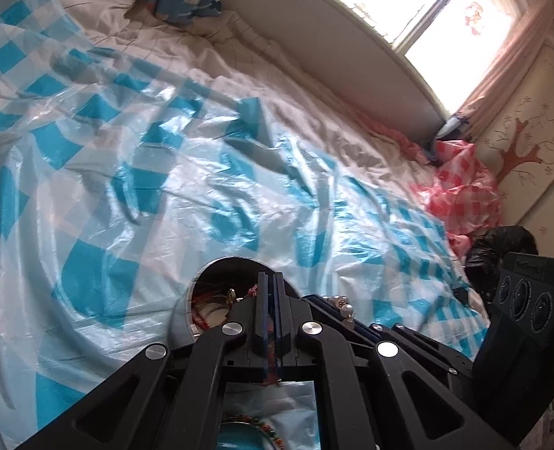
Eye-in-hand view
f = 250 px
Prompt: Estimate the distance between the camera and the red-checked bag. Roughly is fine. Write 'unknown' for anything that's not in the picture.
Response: 92 centimetres

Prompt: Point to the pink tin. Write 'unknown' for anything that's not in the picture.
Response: unknown

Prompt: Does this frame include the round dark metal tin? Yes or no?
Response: yes

